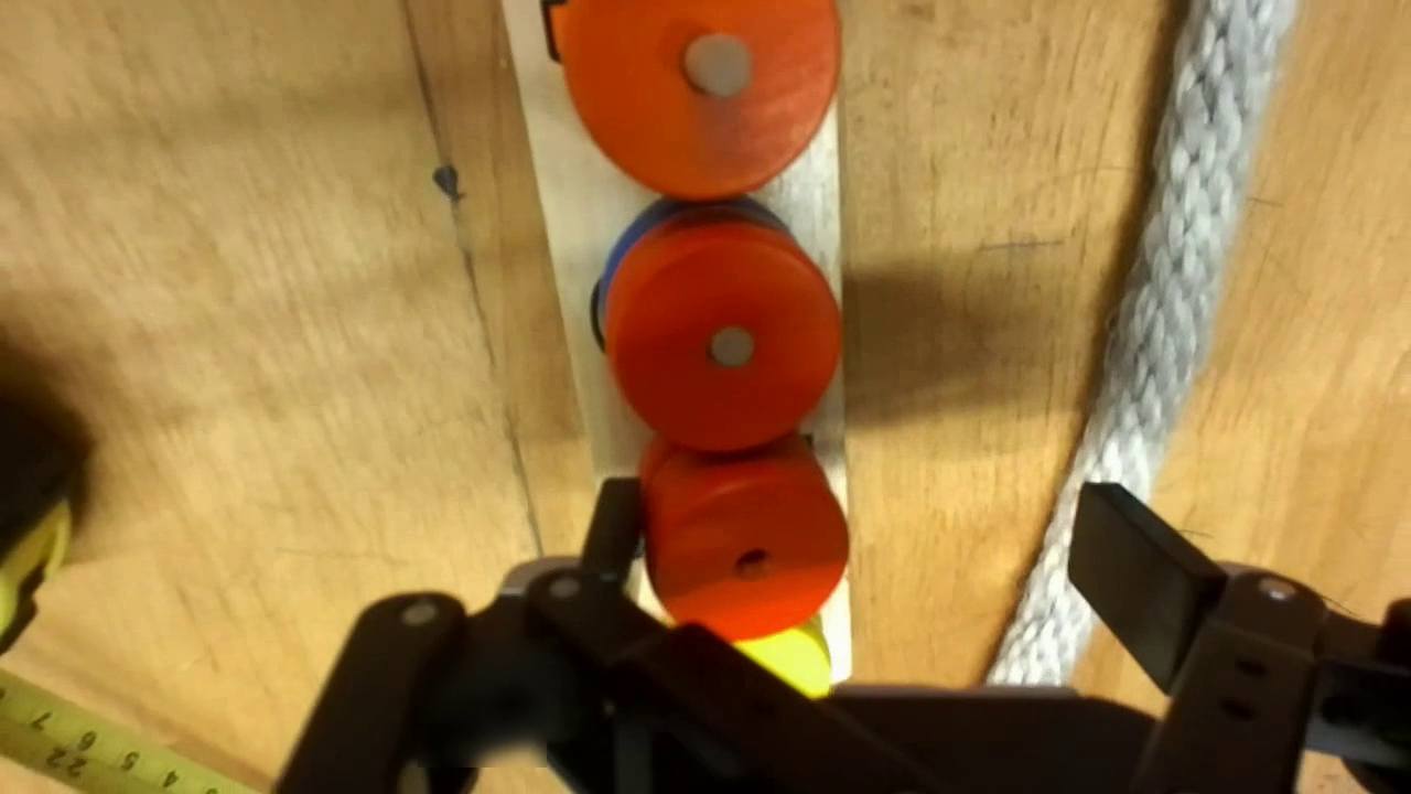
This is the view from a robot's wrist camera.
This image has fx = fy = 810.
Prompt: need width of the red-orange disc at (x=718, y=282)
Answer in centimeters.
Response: Approximately 3.8 centimeters.

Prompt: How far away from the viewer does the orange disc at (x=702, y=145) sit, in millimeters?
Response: About 116 millimeters.

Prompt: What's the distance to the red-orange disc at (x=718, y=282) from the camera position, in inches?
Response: Somewhere near 4.9 inches.

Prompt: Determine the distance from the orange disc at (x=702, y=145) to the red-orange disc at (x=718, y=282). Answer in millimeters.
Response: That's roughly 21 millimeters.

